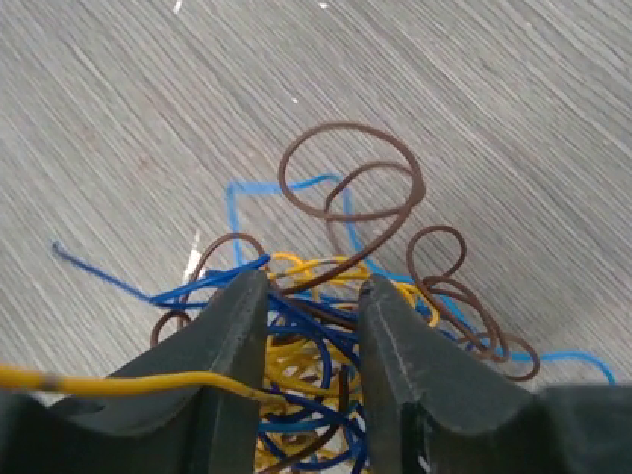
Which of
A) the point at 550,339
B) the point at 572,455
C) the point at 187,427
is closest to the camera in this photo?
the point at 572,455

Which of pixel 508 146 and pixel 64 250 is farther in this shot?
pixel 64 250

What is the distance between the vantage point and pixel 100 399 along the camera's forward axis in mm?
78

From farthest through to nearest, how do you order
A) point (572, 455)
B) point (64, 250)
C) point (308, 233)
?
1. point (64, 250)
2. point (308, 233)
3. point (572, 455)

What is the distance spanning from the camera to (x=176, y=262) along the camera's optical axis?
28.6 centimetres

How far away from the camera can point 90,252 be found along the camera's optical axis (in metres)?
0.295

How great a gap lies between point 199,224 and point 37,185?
0.084 meters

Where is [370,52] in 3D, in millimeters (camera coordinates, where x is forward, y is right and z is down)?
(280, 24, -80)

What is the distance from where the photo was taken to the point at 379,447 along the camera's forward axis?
0.333 ft

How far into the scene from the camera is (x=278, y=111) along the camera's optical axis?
285 millimetres

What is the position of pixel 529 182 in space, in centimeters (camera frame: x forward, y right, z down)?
(26.0, 8.5, -2.2)

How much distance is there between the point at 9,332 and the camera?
298 mm

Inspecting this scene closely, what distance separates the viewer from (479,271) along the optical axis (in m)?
0.259

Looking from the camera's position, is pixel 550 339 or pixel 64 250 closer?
pixel 550 339

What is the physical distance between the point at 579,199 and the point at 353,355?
0.463ft

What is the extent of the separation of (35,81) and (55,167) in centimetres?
4.6

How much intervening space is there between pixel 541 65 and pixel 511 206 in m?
0.060

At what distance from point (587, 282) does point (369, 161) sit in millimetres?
98

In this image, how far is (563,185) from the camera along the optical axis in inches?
10.11

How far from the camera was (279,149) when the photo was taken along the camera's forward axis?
0.929 feet

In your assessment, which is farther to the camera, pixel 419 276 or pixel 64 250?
pixel 64 250

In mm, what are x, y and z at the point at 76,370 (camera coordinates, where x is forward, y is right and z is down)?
(289, -104, 58)

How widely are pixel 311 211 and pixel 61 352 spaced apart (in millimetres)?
127
